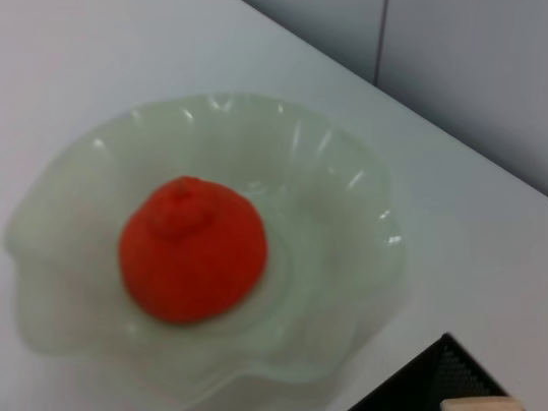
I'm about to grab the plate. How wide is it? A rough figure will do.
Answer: That'd be about 23 cm.
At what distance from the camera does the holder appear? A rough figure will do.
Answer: The depth is 26 cm.
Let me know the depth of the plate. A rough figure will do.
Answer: 43 cm or so.
